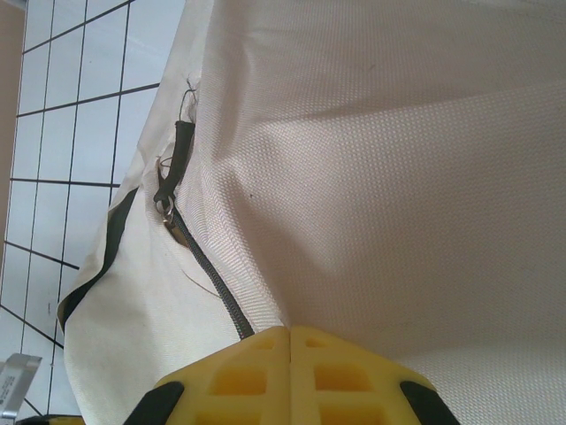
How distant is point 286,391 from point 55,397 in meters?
0.501

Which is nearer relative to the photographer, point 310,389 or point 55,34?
point 310,389

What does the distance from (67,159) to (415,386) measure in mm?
493

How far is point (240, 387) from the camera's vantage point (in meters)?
0.072

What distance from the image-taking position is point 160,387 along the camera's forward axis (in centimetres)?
6.3

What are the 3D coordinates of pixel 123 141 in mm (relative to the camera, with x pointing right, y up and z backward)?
(-169, 79, -367)

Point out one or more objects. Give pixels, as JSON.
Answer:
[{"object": "black zipper", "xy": [225, 295]}]

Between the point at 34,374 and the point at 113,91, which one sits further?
the point at 113,91

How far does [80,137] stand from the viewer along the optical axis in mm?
424

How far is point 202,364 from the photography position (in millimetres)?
70

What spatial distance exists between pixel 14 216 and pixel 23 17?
0.320 m

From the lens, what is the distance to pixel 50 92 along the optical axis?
481 millimetres

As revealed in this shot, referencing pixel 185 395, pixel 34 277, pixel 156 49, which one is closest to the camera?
pixel 185 395

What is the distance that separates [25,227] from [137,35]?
33.8 centimetres

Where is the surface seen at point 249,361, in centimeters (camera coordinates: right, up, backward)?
(-0.7, -3.0, -7.1)

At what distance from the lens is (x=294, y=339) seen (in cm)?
8.1

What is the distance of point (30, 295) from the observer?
0.485 meters

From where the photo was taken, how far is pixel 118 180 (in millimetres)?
369
